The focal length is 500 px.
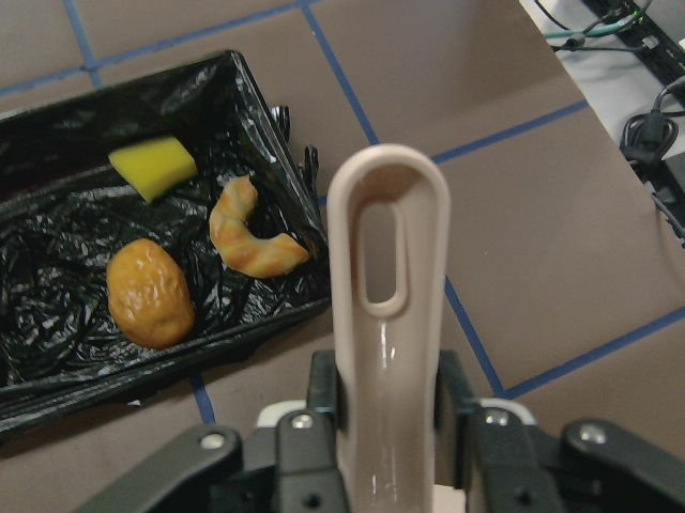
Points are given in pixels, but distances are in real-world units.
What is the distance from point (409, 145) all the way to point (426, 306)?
1.291 feet

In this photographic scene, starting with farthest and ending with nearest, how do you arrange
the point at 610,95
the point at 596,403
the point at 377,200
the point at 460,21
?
1. the point at 610,95
2. the point at 460,21
3. the point at 596,403
4. the point at 377,200

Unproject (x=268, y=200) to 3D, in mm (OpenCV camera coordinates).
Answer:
(-76, -50, 460)

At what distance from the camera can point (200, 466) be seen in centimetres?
9.5

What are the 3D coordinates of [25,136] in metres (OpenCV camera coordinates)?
(-0.261, -0.095, 0.398)

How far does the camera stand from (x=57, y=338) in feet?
1.370

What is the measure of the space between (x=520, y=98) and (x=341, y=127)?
0.196 meters

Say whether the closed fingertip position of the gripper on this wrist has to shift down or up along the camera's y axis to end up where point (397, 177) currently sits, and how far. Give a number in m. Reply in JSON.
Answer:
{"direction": "up", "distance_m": 0.059}

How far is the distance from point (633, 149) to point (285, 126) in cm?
40.4

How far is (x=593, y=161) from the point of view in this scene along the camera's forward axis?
0.518m

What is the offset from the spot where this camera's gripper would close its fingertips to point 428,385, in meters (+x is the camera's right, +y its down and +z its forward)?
(0.011, -0.001, -0.014)

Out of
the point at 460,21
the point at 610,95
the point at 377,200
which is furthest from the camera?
the point at 610,95

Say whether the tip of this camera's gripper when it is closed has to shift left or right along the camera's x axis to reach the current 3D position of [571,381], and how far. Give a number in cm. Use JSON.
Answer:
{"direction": "right", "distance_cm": 18.6}

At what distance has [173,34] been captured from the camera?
1.770 feet

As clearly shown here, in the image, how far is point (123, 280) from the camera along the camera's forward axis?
408mm

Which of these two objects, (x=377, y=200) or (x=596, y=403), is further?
(x=596, y=403)

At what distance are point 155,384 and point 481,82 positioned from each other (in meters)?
0.439

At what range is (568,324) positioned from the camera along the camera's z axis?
465 millimetres

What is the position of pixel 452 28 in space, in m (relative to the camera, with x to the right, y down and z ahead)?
(0.113, -0.253, 0.558)

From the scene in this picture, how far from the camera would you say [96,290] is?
1.424 ft

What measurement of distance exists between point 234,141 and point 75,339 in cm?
22.1

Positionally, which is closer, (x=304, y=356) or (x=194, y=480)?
(x=194, y=480)

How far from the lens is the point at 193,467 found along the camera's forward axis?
9.4cm

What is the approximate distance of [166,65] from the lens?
0.528m

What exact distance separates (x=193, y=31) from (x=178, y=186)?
193 mm

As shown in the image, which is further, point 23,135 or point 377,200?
point 23,135

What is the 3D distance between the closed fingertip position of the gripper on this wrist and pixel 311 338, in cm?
29.5
